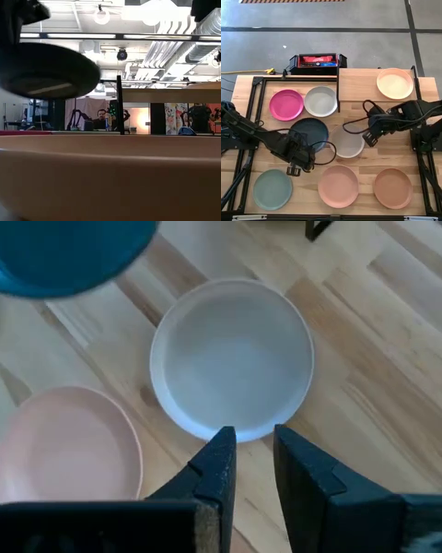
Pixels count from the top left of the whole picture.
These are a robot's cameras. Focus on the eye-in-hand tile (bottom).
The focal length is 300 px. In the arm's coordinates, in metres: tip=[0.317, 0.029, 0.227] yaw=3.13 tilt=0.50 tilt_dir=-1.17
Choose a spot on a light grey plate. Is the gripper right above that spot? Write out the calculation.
Light grey plate: at (232, 359)
Where the gripper would land: (280, 423)
Error right in the image ~ -0.056 m
Error up in the image ~ 0.074 m
Image right, in the arm's axes = (cos(yaw), sin(yaw)) = (cos(3.13), sin(3.13)) = (-1.000, 0.012)
Image up, in the arm's axes = (-sin(yaw), cos(yaw)) = (-0.012, -1.000)
Move = error right * image right + error up * image up = -0.056 * (-1.000, 0.012) + 0.074 * (-0.012, -1.000) = (0.055, -0.075) m
New position = tip + move = (0.317, 0.029) + (0.055, -0.075) = (0.372, -0.046) m
Distance to move = sqrt(0.055**2 + (-0.075)**2) = 0.093 m
Lined up (within 0.02 m)? 0.093 >= 0.02, so no
